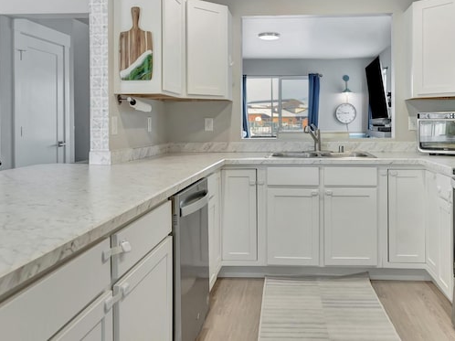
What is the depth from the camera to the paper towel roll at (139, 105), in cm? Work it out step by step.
Opposite edges: (127, 100), (151, 110)
Actual span parallel to the image plane ≈ 17.5 cm
Span in pixels = √((151 - 127)² + (110 - 100)²) = 26 px
Focal length ≈ 380 px
Depth = focal length × actual span / span in pixels = 380 × 17.5 / 26 = 255.8 cm
